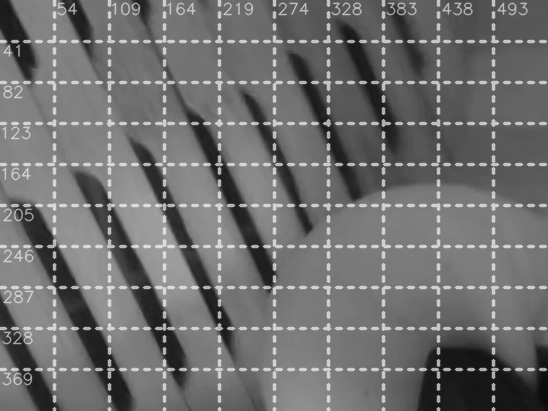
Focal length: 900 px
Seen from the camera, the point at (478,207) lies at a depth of 123 mm.
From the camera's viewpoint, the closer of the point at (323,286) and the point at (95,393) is the point at (323,286).
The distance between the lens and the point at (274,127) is 217 mm.
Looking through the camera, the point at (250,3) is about 212 mm away.
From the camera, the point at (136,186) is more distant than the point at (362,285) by 81 mm.
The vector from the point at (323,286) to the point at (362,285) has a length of 6 mm.
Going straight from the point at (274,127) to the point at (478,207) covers 99 mm.
